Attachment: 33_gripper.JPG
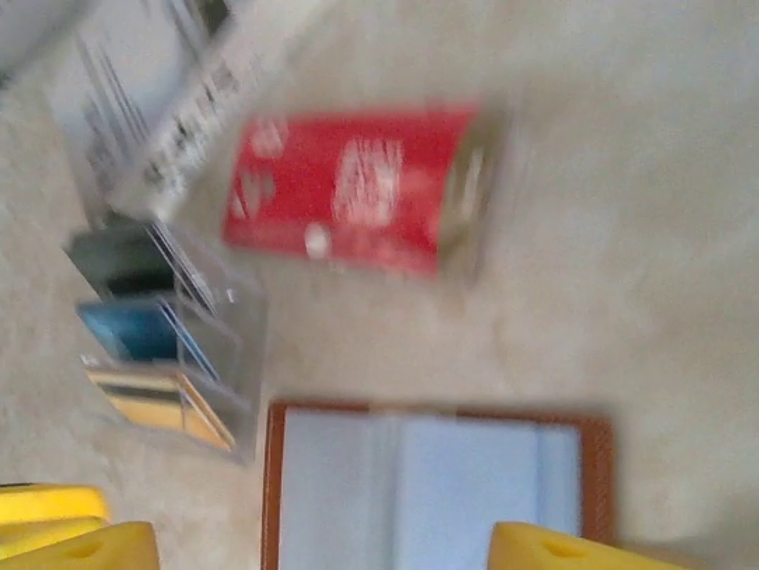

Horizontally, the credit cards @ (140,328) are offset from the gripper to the left.
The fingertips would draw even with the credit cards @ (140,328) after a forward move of 19.5 cm.
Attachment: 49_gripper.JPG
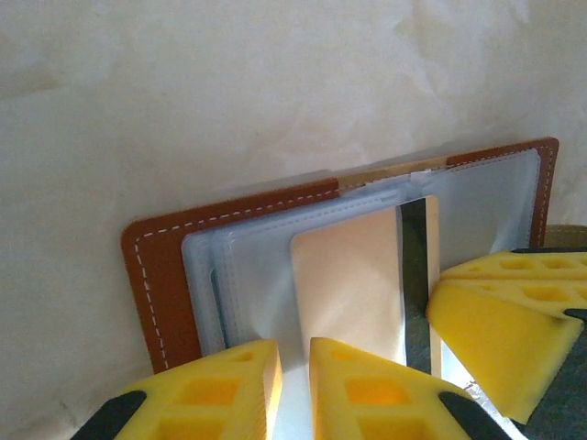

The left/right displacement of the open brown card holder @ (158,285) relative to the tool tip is 3.0 cm left.
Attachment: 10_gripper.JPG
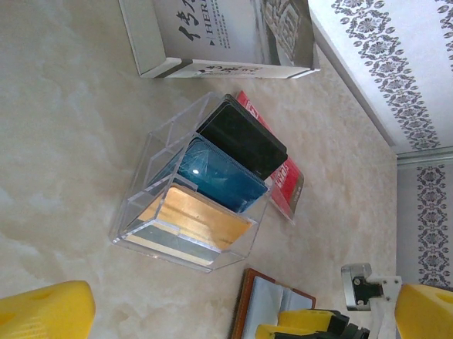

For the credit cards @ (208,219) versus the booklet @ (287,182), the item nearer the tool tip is the credit cards.
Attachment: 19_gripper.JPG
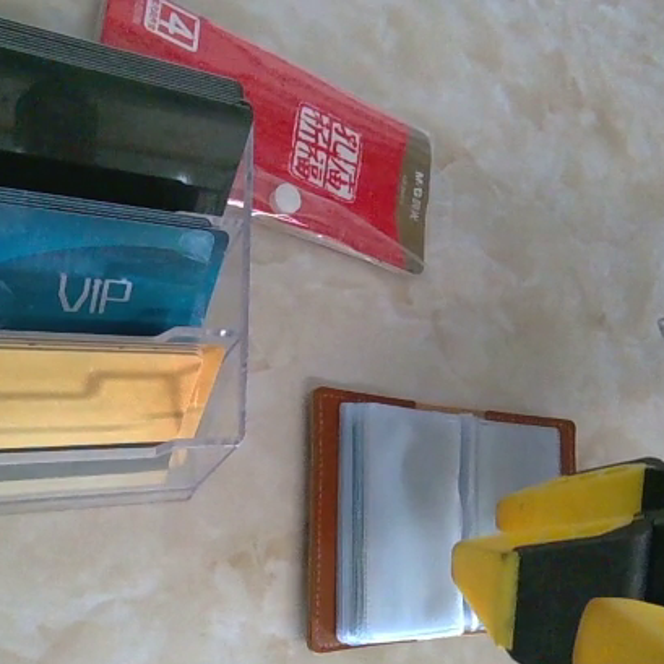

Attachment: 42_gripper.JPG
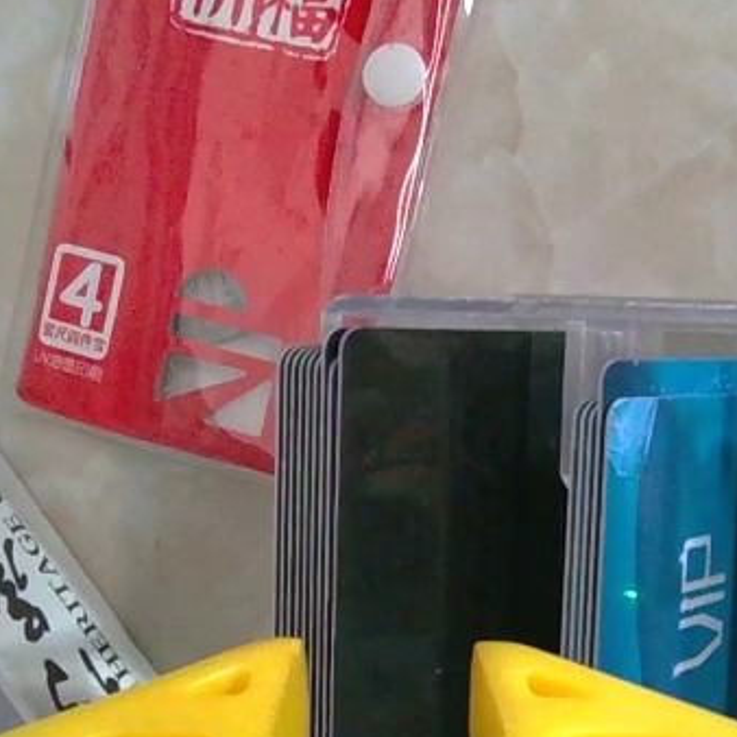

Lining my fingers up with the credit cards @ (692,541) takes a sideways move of 4.5 cm right.
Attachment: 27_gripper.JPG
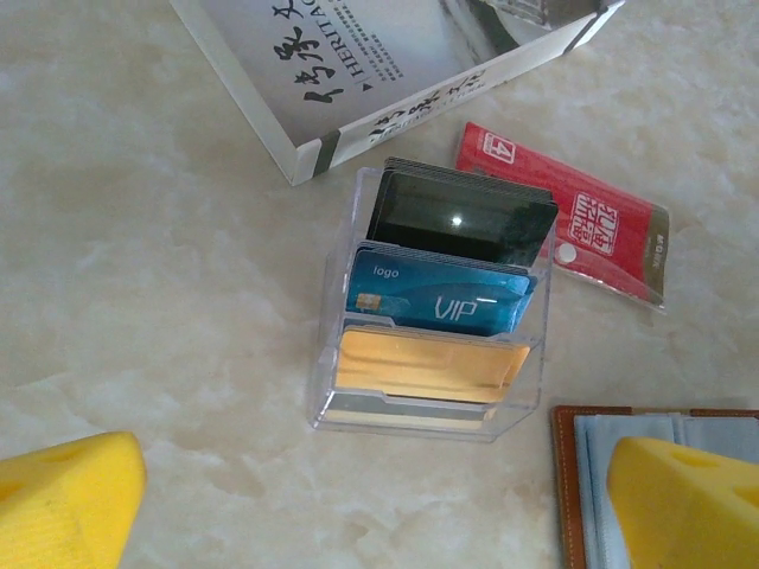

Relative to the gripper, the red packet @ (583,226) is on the right.
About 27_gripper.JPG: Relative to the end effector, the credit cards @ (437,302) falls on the right.
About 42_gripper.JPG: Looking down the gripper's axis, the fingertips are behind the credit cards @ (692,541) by 3.4 cm.
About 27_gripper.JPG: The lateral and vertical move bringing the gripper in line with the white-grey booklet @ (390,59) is 0.8 cm right and 7.3 cm up.
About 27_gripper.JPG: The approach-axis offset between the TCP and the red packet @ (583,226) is 22.3 cm.
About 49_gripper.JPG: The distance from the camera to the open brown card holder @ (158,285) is 8.1 cm.
